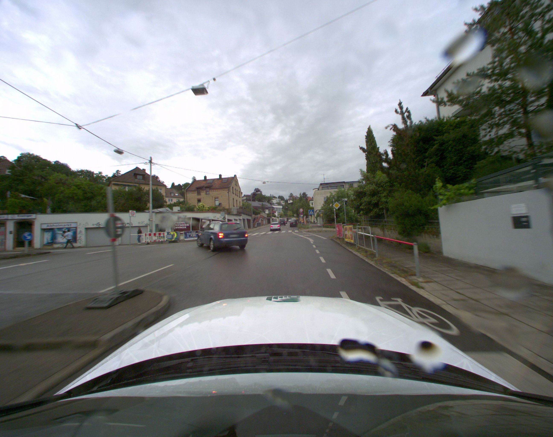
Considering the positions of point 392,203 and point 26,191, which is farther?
point 26,191

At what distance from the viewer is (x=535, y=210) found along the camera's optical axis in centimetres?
414

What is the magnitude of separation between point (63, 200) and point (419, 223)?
3597 centimetres

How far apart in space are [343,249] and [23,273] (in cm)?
1191

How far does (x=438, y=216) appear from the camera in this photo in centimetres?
696

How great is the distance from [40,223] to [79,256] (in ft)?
57.9

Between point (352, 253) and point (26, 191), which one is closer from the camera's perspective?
point (352, 253)

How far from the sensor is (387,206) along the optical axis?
28.4 feet

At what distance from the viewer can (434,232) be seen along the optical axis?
727cm

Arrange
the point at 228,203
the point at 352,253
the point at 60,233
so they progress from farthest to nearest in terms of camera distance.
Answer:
1. the point at 228,203
2. the point at 60,233
3. the point at 352,253

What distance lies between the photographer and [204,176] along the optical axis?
57.7 m

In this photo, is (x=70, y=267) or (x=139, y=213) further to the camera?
(x=139, y=213)

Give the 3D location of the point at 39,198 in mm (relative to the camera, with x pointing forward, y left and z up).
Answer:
(27093, 31534, 2394)

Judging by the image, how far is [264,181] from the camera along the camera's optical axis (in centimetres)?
2816

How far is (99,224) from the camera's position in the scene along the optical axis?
21938mm

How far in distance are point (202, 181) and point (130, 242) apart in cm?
3703

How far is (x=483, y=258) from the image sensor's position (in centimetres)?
540

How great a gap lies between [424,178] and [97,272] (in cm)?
1319

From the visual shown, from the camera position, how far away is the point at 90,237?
2187cm

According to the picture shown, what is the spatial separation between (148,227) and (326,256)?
22619 mm

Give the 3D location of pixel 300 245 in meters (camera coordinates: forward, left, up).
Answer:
(12.24, -1.21, -1.63)

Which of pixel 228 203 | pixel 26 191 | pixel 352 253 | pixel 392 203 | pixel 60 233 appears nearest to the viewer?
pixel 392 203

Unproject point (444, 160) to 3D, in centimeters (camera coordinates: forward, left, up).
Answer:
(1005, -799, 272)
